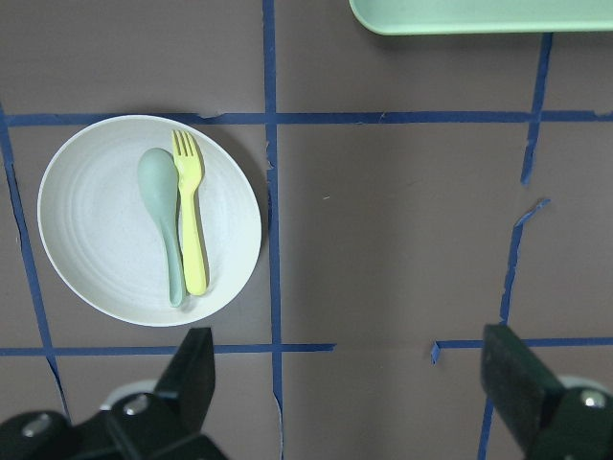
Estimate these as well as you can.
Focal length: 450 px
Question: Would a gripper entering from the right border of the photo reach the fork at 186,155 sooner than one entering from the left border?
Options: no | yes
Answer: no

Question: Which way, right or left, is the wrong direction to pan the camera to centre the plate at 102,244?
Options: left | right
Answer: right

